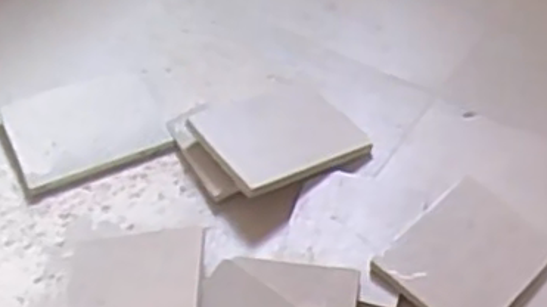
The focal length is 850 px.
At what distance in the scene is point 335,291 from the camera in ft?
1.928

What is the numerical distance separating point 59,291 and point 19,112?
17.4 centimetres

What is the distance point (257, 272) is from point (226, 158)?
0.106m

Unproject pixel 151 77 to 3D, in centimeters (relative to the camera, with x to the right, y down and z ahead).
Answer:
(-10.5, -6.5, 74.3)

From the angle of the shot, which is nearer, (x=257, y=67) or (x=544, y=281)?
(x=544, y=281)

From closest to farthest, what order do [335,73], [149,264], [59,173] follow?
[149,264], [59,173], [335,73]

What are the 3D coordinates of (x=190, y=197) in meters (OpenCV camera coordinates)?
(-0.063, 0.034, 0.661)

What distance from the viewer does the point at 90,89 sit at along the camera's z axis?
732mm

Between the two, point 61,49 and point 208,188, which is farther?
point 61,49

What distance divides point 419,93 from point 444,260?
0.587 feet

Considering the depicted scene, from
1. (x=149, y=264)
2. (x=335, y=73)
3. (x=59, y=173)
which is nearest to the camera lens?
(x=149, y=264)

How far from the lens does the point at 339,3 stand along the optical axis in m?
0.796

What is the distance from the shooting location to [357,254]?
24.17 inches

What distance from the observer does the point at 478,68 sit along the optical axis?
0.760 meters

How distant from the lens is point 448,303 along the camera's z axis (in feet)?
1.924

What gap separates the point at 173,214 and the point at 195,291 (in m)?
0.087

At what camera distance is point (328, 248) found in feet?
2.020

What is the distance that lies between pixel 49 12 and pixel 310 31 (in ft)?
0.789

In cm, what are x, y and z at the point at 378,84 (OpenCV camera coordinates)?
(9.0, -5.9, 73.3)

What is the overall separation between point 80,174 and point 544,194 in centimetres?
36.4

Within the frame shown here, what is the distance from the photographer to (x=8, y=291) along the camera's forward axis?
1.997ft

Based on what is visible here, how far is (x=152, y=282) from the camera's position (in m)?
0.592

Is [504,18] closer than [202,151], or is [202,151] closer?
[202,151]
